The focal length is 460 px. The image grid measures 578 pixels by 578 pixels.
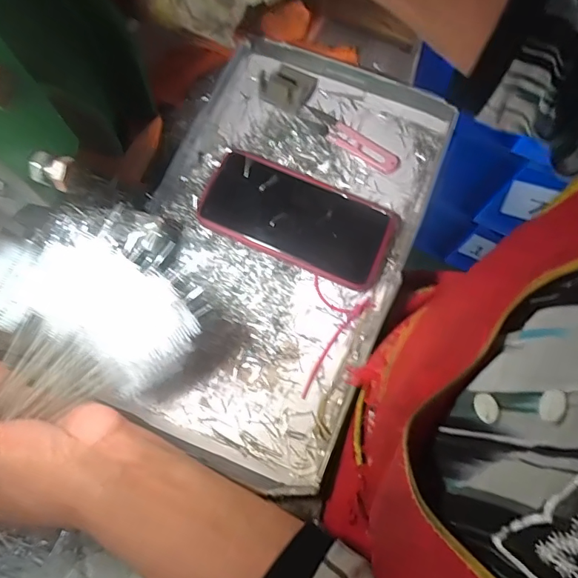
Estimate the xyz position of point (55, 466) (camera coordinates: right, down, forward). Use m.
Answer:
(-0.113, 0.086, 0.221)

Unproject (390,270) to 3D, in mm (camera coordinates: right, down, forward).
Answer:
(88, -16, 395)

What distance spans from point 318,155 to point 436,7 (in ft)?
0.542

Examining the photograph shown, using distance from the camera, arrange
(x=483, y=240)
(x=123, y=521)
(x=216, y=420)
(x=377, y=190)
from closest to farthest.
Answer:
(x=123, y=521) < (x=216, y=420) < (x=377, y=190) < (x=483, y=240)

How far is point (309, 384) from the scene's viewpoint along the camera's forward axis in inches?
14.43

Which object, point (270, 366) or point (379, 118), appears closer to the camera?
point (270, 366)

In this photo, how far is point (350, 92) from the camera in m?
0.438

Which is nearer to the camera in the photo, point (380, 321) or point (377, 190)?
point (380, 321)

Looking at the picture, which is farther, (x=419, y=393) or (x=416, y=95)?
(x=416, y=95)

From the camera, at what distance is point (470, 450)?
21.1 cm

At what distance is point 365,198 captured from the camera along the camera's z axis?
0.414 meters

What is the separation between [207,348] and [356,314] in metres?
0.126

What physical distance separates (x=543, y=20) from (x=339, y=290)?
0.751 ft

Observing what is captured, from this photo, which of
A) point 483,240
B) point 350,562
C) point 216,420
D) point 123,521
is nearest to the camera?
point 123,521

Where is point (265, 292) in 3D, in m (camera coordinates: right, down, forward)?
(-0.020, 0.003, 0.386)

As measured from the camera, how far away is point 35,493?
218mm

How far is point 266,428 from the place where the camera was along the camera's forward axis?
0.356m

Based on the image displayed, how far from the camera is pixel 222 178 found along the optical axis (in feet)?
1.282

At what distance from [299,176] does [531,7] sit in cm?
19.9

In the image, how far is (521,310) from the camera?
204 mm

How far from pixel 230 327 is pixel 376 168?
0.196 meters

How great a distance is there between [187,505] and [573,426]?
18.1 centimetres

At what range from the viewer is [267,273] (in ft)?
1.279
